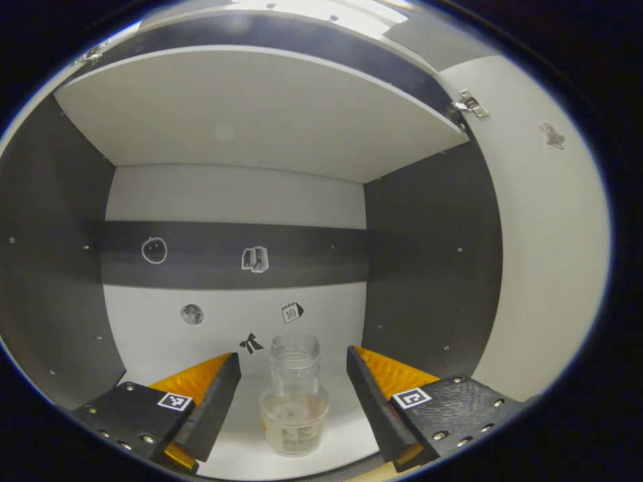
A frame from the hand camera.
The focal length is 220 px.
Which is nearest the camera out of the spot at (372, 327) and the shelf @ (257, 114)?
That's the shelf @ (257, 114).

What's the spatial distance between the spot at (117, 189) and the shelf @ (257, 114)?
Somewhere around 28.3 centimeters.

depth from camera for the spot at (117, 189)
23.1 centimeters.

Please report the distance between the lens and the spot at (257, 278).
It's roughly 33.8 centimeters from the lens.

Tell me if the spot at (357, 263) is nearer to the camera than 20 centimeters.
No

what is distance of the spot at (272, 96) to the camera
I'd say 17.8 centimeters.

